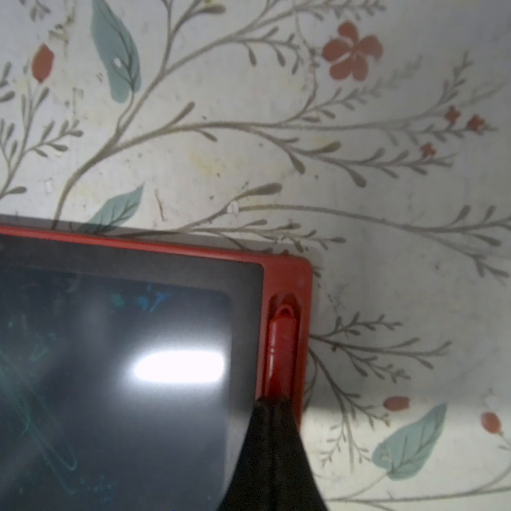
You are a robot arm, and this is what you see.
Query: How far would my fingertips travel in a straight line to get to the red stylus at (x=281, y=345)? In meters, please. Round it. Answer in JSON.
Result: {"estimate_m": 0.02}
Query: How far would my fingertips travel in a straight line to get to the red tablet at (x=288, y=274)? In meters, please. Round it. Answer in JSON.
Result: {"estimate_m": 0.04}
